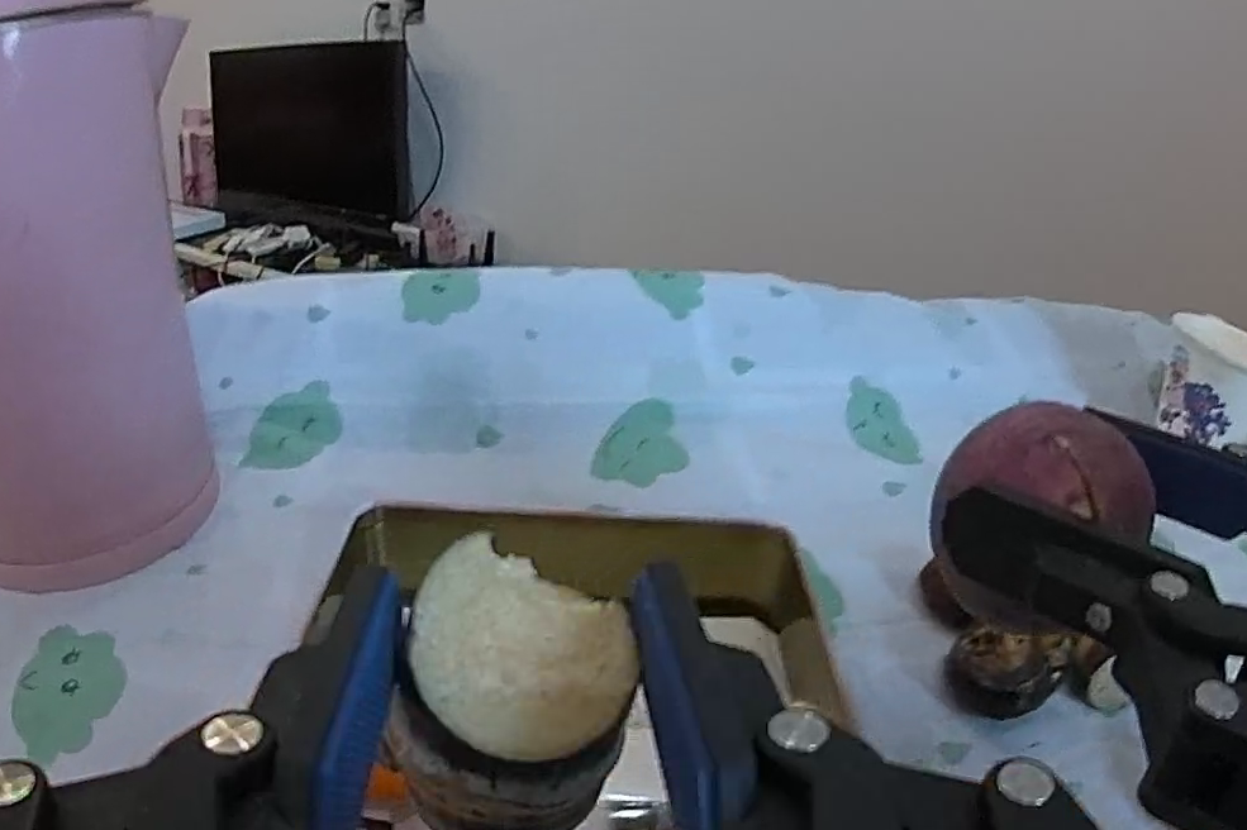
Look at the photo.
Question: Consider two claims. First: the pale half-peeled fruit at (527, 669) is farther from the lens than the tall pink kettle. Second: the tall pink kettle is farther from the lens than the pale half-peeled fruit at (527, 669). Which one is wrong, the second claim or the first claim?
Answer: the first claim

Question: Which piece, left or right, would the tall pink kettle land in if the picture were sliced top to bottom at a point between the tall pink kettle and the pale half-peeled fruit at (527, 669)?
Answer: left

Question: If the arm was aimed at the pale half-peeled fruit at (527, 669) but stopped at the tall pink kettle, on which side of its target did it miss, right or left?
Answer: left

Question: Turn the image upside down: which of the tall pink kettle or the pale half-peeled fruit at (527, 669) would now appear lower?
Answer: the tall pink kettle

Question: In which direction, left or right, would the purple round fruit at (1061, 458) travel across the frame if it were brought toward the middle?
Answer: left

